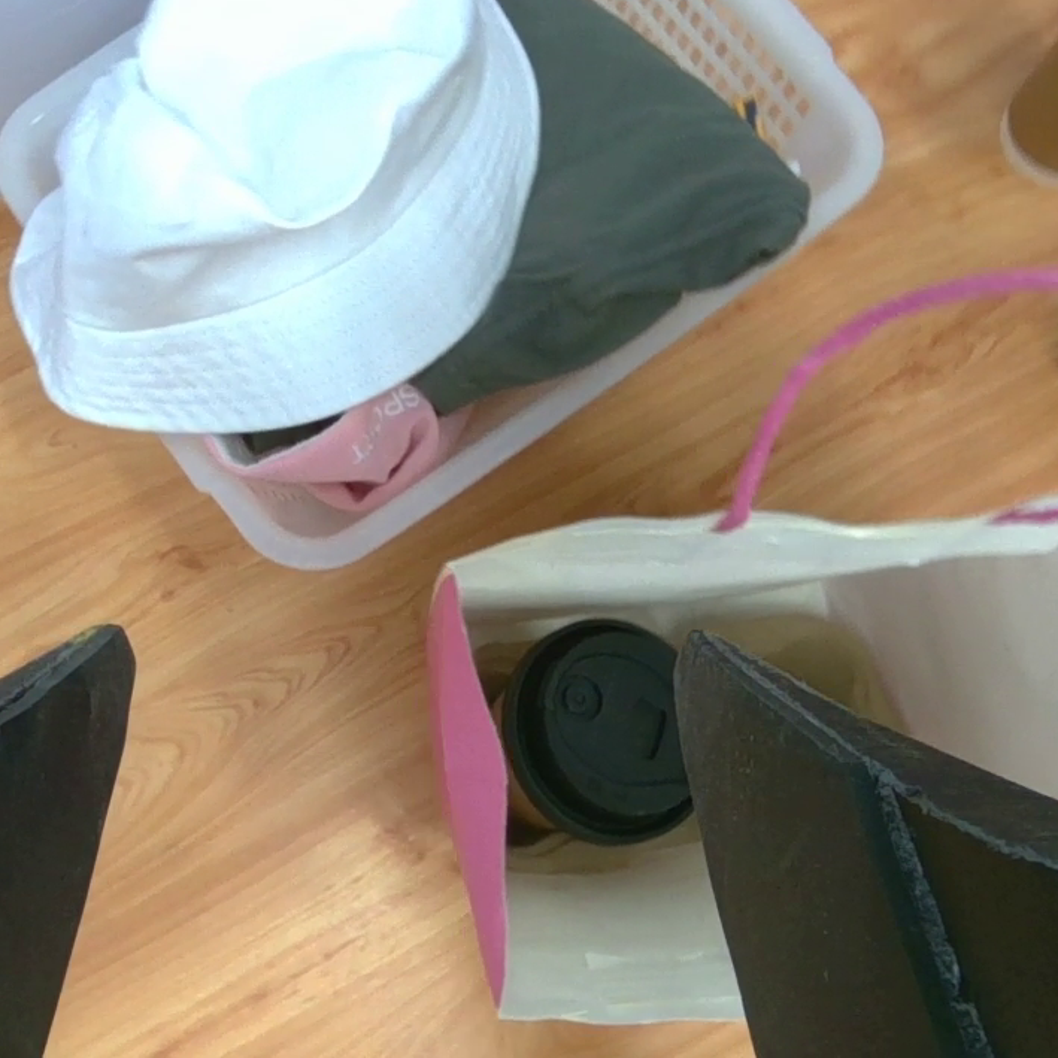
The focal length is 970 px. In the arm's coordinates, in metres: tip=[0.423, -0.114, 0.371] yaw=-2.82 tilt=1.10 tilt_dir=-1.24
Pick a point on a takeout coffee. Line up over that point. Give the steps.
Takeout coffee: pixel (594, 730)
Spot straight below the gripper: (421, 720)
Offset right in the image ≈ 0.068 m
Offset up in the image ≈ -0.007 m
Image right, in the arm's axes = (cos(yaw), sin(yaw)) = (cos(-2.82), sin(-2.82)) = (-0.949, -0.316)
Image up, in the arm's axes = (-sin(yaw), cos(yaw)) = (0.316, -0.949)
Move = offset right × image right + offset up × image up = 0.068 × (-0.949, -0.316) + (-0.007) × (0.316, -0.949) = (-0.067, -0.015) m
New position = tip + move = (0.423, -0.114) + (-0.067, -0.015) = (0.356, -0.129) m
Distance to move = √((-0.067)² + (-0.015)²) = 0.069 m
Lined up before moving (within 0.02 m)? 0.069 ≥ 0.02, so no
